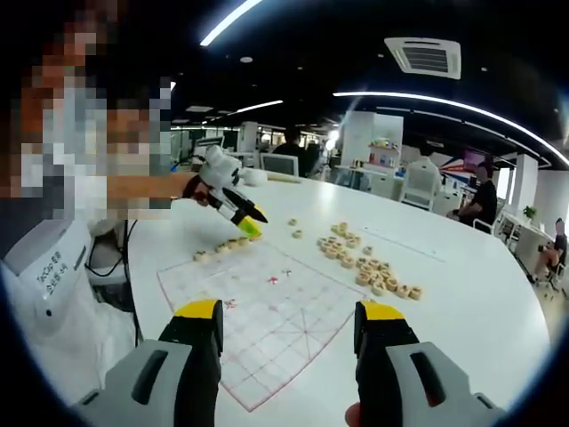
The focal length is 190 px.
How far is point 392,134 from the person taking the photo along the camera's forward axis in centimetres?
340.5

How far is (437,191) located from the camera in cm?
196.1

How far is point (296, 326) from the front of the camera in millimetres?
219

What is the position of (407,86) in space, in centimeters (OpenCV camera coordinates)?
(228.8, -246.2, 240.9)

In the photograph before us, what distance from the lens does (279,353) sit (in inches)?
6.89

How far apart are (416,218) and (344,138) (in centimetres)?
481.8

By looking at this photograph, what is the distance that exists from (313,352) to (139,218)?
63.3cm

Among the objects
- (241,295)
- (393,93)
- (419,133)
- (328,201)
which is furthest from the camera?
(419,133)

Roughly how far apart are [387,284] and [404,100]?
195.74 inches

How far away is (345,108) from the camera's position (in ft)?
15.19

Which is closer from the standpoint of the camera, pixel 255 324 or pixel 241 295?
pixel 255 324

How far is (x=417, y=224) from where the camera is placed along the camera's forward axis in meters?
0.62

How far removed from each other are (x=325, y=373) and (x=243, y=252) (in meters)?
0.29

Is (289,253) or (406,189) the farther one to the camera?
(406,189)

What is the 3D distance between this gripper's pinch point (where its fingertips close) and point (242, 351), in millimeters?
132

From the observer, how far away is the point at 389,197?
9.544 feet

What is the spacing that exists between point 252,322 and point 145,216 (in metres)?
0.54

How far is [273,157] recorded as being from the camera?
177.1 cm

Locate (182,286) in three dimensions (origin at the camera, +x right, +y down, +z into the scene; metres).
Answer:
(-0.176, 0.120, 0.259)

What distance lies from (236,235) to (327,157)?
16.461 ft

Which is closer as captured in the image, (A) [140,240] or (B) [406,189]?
(A) [140,240]

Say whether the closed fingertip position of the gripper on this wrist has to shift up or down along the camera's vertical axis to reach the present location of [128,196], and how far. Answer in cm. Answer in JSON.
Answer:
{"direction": "up", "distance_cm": 9.7}

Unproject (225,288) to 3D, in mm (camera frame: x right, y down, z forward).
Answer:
(-102, 119, 274)

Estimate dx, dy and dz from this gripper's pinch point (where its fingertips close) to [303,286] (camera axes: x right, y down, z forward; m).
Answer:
(0.014, 0.066, 0.169)

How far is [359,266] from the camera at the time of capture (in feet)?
1.16

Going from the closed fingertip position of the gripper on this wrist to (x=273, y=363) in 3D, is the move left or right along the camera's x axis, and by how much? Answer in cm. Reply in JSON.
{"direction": "left", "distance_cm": 2.8}

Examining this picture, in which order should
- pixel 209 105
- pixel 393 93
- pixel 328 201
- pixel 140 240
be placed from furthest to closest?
pixel 209 105, pixel 393 93, pixel 328 201, pixel 140 240
